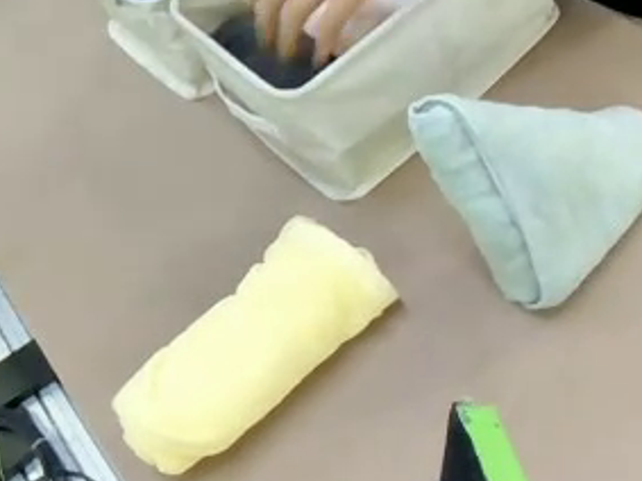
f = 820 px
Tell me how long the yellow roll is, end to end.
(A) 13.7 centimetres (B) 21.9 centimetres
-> B
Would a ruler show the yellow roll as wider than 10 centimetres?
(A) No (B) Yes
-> A
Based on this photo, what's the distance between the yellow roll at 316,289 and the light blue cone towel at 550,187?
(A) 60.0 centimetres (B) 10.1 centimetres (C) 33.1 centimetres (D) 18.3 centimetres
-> D
